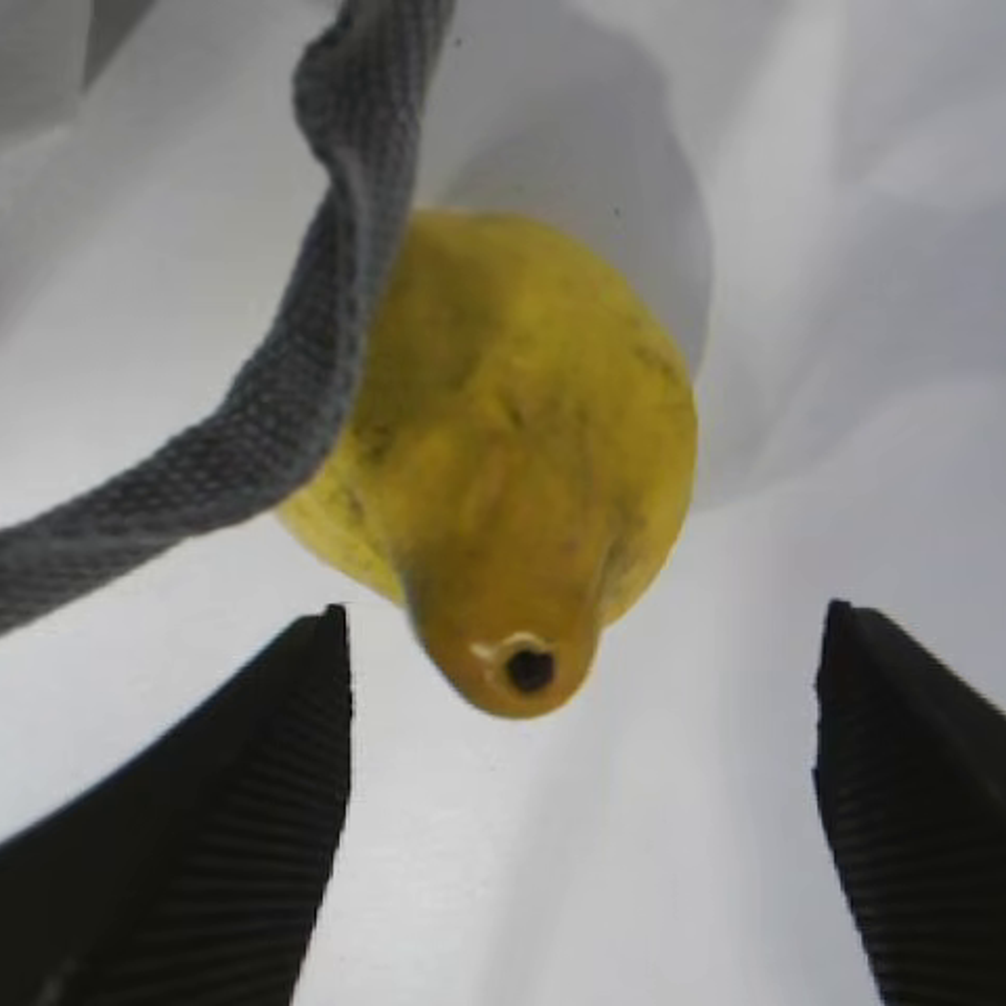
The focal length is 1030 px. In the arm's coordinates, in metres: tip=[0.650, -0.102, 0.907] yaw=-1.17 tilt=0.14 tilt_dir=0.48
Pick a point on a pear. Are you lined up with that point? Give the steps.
Pear: pixel (510, 462)
Going straight down, the gripper lands at: (579, 680)
Error right in the picture ≈ -0.009 m
Error up in the picture ≈ 0.022 m
Picture right, in the arm's axes = (cos(yaw), sin(yaw)) = (cos(-1.17), sin(-1.17)) = (0.390, -0.921)
Picture up, in the arm's axes = (-sin(yaw), cos(yaw)) = (0.921, 0.390)
Move = error right · picture right + error up · picture up = -0.009 · (0.390, -0.921) + 0.022 · (0.921, 0.390) = (0.017, 0.017) m
New position = tip + move = (0.650, -0.102) + (0.017, 0.017) = (0.667, -0.085) m
Length of the move = √(0.017² + 0.017²) = 0.024 m
Lined up (within 0.02 m)? 0.024 ≥ 0.02, so no
